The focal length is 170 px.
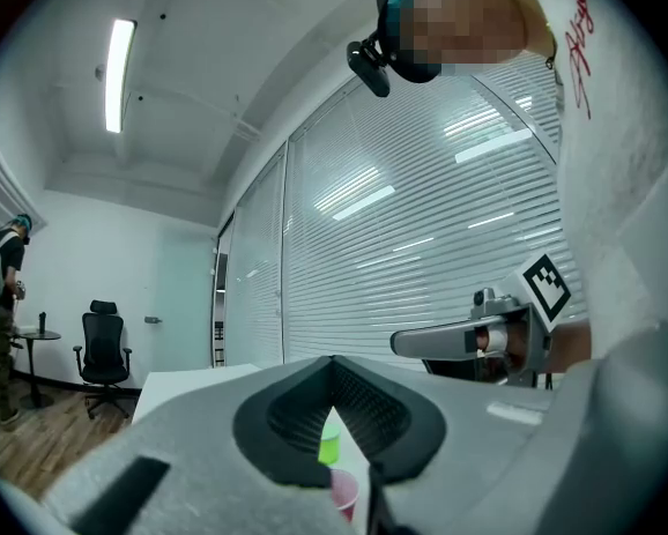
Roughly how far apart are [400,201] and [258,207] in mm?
1247

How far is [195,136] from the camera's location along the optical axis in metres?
1.84

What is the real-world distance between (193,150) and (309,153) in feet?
8.71

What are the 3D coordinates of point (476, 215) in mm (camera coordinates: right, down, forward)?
(380, -140, 382)

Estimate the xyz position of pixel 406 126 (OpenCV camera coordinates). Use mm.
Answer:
(288, -561, 558)

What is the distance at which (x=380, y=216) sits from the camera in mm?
588

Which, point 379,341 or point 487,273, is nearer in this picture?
point 487,273

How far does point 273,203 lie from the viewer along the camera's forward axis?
1177 mm

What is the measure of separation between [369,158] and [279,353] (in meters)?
1.01

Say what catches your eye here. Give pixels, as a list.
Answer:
- green cup (331,447)
- pink cup (346,491)

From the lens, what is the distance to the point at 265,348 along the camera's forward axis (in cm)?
92.6

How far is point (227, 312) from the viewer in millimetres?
1516

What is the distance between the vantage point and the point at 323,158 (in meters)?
0.88

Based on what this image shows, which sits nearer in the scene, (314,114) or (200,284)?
(314,114)

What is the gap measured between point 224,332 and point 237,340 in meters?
0.40

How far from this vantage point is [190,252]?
2.20 meters

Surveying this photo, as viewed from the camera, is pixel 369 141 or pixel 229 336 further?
pixel 229 336

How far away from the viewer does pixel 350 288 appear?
0.62m
